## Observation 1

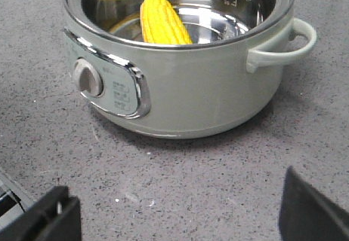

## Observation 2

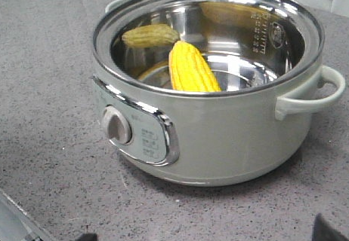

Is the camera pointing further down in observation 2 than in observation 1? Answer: no
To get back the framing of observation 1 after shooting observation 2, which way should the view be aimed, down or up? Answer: down
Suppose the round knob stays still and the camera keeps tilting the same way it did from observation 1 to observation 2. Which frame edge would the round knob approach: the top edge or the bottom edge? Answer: the bottom edge
